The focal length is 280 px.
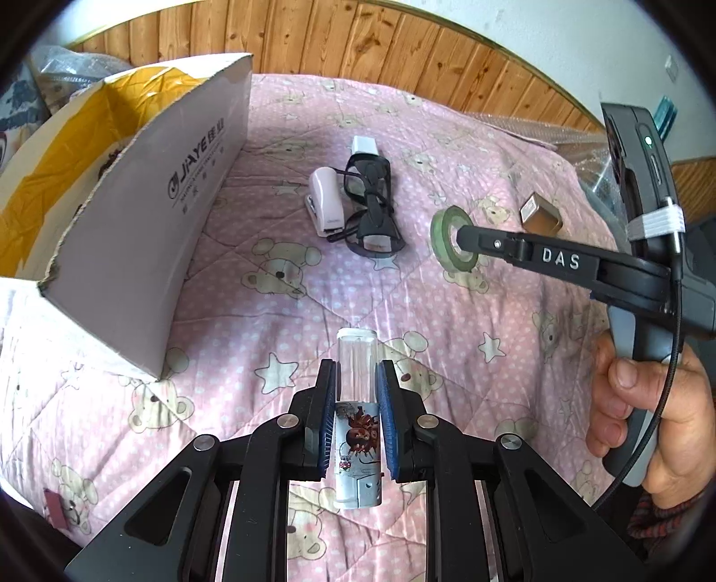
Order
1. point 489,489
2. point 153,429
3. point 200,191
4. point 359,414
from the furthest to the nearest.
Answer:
point 200,191, point 153,429, point 359,414, point 489,489

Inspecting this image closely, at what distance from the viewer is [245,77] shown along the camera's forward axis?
0.200 m

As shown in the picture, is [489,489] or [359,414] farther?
[359,414]

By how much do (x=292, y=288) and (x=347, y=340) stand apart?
94mm

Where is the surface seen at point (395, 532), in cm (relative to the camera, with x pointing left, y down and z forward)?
(-2.7, 15.2, 12.9)

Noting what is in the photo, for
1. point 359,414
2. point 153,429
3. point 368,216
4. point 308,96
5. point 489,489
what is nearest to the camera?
point 489,489

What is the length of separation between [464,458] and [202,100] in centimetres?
23.9

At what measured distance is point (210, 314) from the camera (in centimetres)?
18.0

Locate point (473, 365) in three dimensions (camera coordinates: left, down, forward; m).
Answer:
(-0.098, 0.057, 0.208)

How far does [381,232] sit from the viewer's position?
224 mm

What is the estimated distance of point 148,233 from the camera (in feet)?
0.390

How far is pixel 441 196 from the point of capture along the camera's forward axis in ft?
1.032

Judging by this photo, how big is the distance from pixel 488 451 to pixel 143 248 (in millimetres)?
178

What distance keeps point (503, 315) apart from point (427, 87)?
1.892ft

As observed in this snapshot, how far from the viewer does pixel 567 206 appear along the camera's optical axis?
45.1 cm

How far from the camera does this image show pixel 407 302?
8.79 inches

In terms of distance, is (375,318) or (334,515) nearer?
(334,515)

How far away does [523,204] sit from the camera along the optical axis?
346mm

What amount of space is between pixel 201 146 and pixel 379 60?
0.528m

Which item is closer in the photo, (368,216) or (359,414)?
(359,414)

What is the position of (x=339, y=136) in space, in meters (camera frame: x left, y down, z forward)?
(0.021, -0.221, 0.337)

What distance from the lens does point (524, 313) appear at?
23.4 cm
